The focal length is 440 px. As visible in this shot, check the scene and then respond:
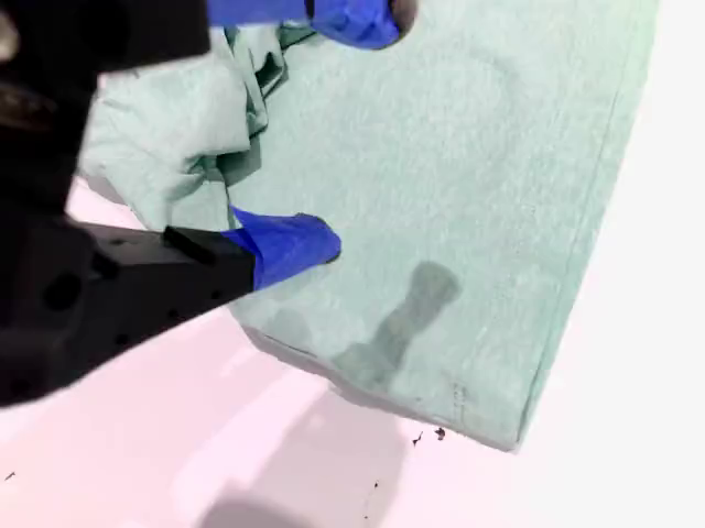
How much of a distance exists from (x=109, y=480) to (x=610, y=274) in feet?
0.564

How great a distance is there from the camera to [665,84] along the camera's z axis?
121 mm

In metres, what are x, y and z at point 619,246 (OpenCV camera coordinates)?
(0.067, -0.006, 0.109)

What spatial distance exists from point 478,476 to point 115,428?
0.433 feet

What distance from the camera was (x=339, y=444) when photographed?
0.120 meters

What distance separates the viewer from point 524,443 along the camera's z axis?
0.101m

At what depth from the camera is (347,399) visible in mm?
124

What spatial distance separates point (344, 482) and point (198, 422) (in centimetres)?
5.7

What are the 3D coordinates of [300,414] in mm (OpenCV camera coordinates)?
(-17, 43, 129)

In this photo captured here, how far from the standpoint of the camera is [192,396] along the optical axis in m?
0.149

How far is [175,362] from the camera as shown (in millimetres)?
160

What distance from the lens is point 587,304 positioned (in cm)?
10.7

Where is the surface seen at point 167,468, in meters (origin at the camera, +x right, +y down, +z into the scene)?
(-0.062, 0.065, 0.141)

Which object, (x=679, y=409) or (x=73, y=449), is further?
(x=73, y=449)

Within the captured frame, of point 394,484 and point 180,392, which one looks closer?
point 394,484

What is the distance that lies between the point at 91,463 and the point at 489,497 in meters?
0.141

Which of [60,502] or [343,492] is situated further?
[60,502]

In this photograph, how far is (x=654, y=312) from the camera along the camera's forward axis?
3.98 inches

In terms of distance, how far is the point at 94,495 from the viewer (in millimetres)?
150

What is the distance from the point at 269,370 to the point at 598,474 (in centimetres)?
9.4

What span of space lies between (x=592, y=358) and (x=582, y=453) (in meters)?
0.022
